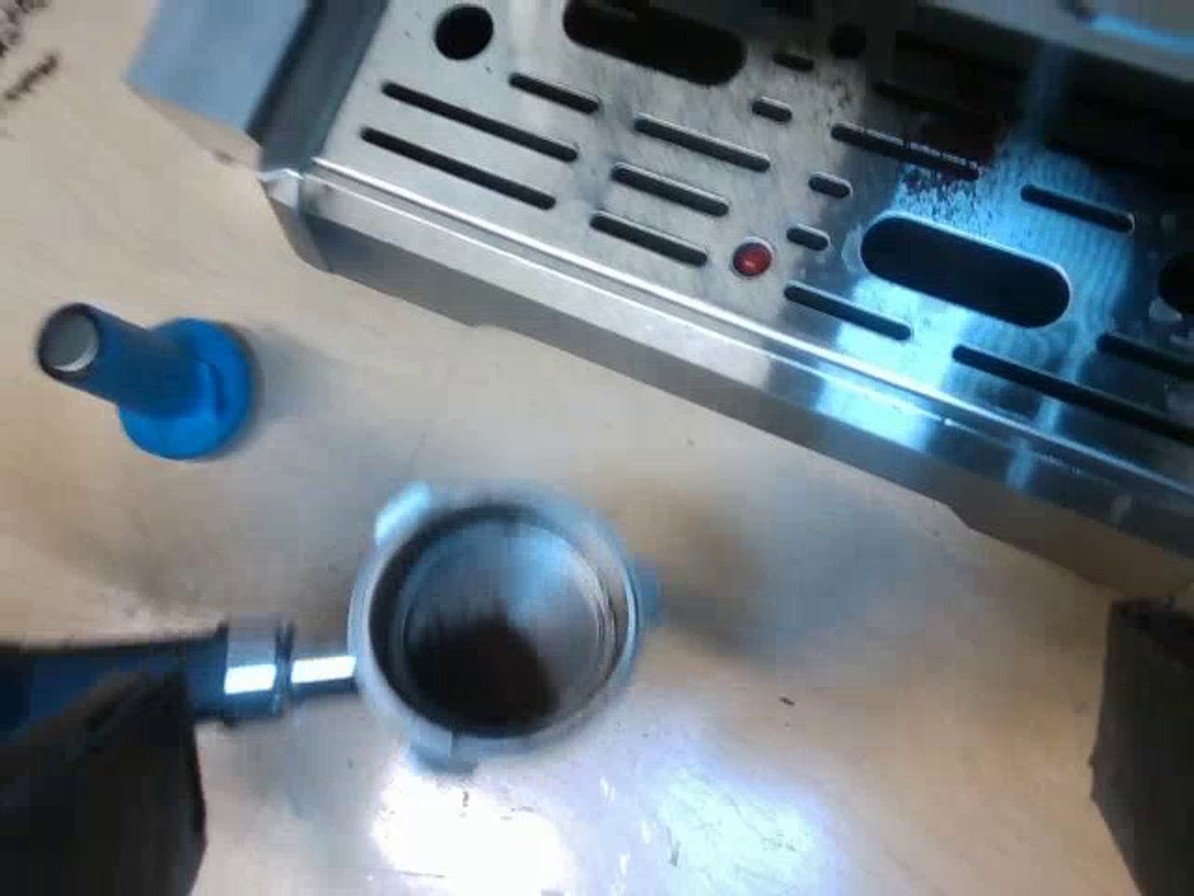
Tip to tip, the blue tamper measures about 2.9 inches.
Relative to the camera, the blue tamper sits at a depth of 14.9 inches.
